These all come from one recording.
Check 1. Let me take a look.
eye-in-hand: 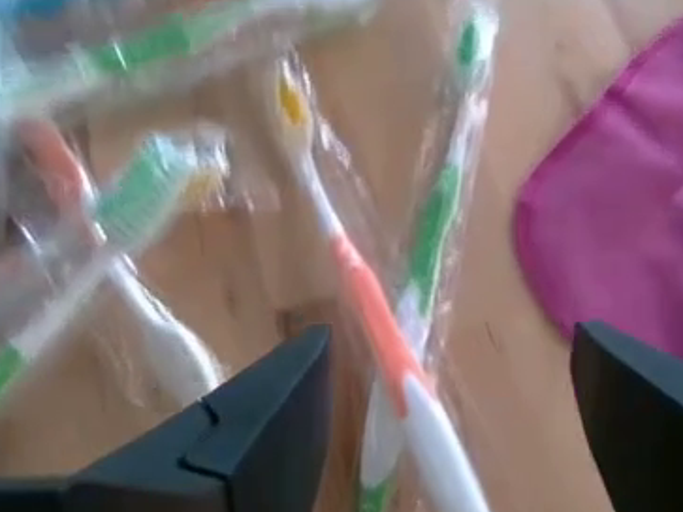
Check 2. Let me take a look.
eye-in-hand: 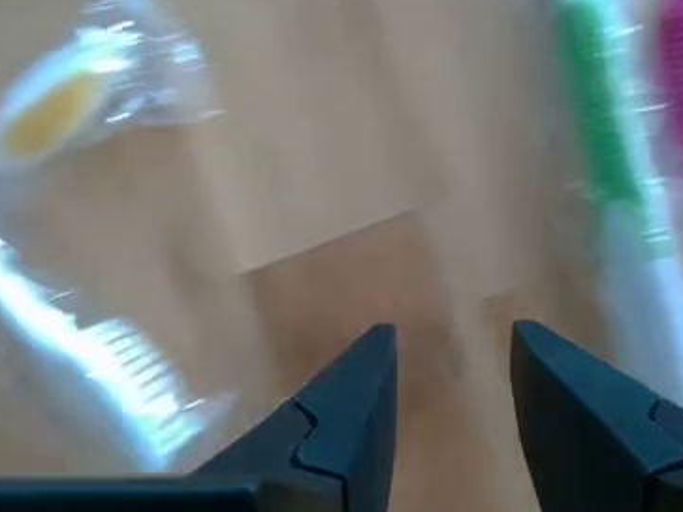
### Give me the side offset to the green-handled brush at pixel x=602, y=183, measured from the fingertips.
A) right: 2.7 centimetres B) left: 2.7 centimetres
A

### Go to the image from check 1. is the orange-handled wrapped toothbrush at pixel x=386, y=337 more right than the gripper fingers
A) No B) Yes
A

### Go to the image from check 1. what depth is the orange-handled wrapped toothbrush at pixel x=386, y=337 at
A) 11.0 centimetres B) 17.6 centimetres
B

